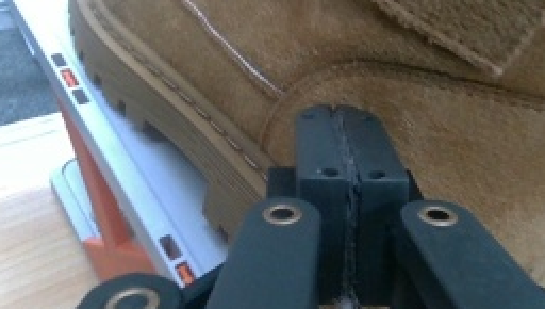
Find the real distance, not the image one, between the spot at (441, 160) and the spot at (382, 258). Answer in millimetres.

The distance of the spot at (441, 160) from the spot at (382, 258) is about 35 millimetres.

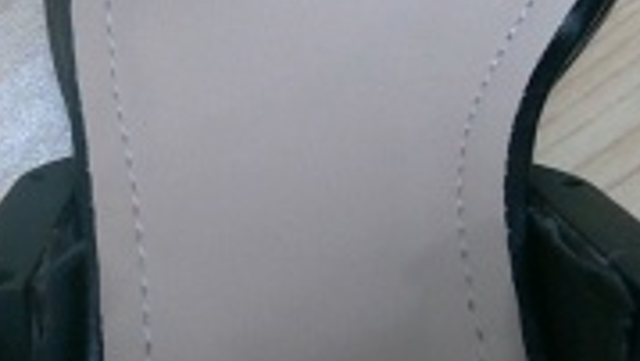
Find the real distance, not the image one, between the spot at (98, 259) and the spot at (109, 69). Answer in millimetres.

The distance of the spot at (98, 259) from the spot at (109, 69) is about 22 millimetres.

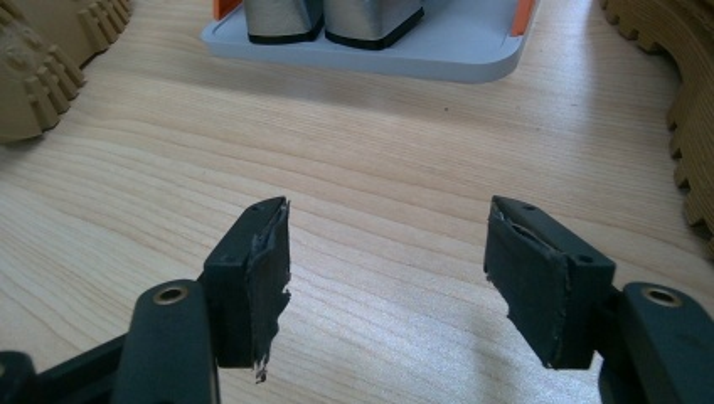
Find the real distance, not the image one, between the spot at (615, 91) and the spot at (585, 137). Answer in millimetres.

The distance of the spot at (615, 91) from the spot at (585, 137) is about 37 millimetres.

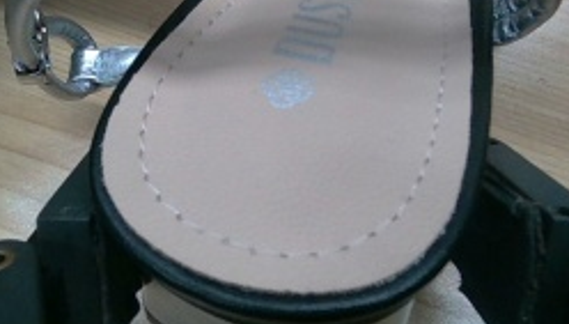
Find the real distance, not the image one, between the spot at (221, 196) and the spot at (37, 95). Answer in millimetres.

The distance of the spot at (221, 196) from the spot at (37, 95) is about 105 millimetres.

